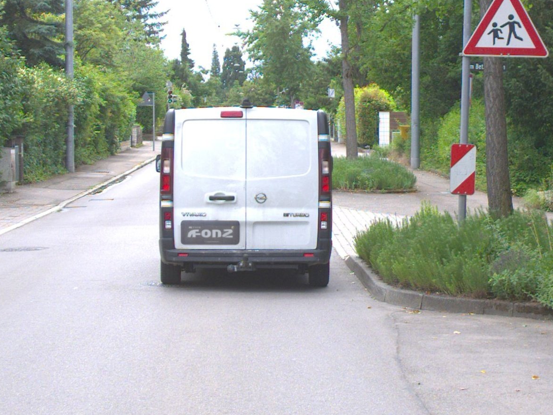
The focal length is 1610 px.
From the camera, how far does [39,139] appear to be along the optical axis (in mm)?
44896

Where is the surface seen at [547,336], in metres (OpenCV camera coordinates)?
(2.20, 1.04, 13.13)

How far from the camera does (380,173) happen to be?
129 feet

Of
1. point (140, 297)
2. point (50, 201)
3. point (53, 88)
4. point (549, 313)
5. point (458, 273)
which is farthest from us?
point (53, 88)

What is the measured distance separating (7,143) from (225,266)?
897 inches

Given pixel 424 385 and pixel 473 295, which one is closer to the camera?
pixel 424 385

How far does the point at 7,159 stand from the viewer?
38112mm

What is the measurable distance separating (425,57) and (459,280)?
4577 centimetres

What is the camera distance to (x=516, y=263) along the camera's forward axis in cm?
1471

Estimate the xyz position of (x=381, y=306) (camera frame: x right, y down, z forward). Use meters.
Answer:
(1.01, 0.94, 15.48)

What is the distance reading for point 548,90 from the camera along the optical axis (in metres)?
39.4

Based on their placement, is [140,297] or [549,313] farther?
[140,297]

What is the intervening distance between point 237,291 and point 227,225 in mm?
901

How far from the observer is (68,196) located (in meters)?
39.0

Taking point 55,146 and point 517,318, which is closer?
point 517,318

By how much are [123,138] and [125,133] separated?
23cm

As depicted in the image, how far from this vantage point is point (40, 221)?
99.8 feet

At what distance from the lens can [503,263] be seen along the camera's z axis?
49.0ft

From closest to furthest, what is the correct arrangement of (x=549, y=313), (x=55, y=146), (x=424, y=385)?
(x=424, y=385), (x=549, y=313), (x=55, y=146)

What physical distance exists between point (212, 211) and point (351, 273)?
343 cm

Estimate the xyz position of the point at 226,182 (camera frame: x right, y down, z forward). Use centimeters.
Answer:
(-51, -25, 1637)

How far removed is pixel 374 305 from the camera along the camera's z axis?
619 inches

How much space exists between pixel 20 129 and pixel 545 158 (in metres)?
13.0
